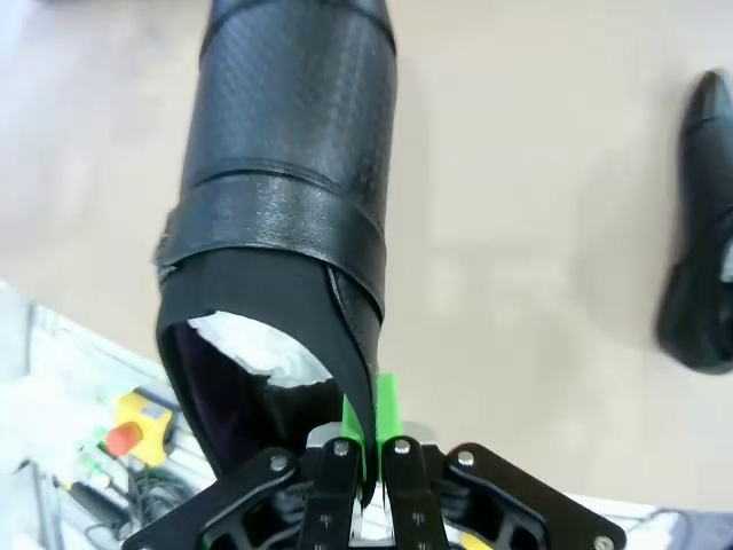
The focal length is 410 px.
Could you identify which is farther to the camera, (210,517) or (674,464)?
(674,464)

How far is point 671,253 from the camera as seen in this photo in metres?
0.292

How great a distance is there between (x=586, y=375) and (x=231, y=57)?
13.22 inches

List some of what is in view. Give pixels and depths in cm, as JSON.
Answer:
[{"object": "black shoe", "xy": [285, 149], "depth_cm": 10.1}]

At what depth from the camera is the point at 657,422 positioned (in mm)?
303

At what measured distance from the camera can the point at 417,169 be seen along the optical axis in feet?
1.037

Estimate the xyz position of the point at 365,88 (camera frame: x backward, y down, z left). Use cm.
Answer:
(-11.6, -5.9, 0.0)

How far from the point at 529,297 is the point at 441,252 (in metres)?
0.079

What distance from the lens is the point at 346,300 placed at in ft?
0.332

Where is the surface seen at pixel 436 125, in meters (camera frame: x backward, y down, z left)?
(-0.311, -0.126, -0.056)

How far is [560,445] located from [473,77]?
1.053ft

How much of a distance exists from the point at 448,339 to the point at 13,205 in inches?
20.73

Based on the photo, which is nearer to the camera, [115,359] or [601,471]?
[601,471]

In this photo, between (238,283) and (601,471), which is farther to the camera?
(601,471)

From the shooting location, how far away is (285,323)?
0.091 metres

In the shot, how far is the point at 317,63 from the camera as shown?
0.355 feet

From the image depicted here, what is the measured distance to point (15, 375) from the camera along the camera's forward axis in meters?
0.461

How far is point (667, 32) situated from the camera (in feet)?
0.892
